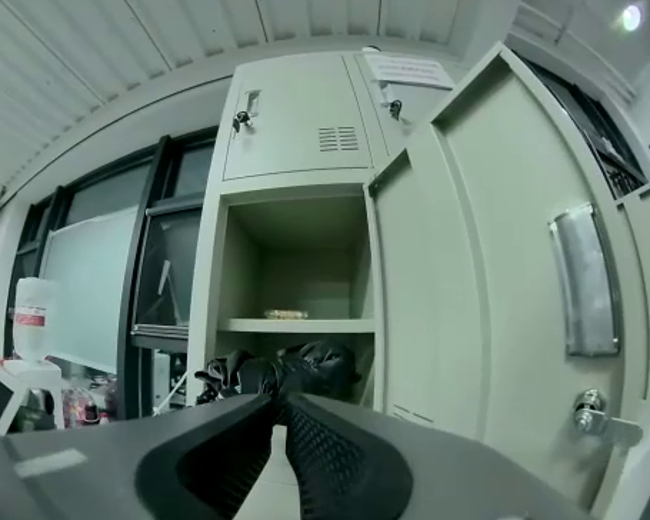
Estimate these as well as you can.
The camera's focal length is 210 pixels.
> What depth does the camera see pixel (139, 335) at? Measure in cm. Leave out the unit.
87.4
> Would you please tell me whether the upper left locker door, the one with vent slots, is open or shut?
The upper left locker door is shut.
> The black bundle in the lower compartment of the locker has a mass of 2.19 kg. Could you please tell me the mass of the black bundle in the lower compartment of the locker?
The black bundle has a mass of 2.19 kg.
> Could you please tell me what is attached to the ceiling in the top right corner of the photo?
A bright light
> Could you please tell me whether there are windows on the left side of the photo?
Yes, there are dark-framed windows on the left side.
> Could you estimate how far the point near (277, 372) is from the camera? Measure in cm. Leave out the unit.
19.2
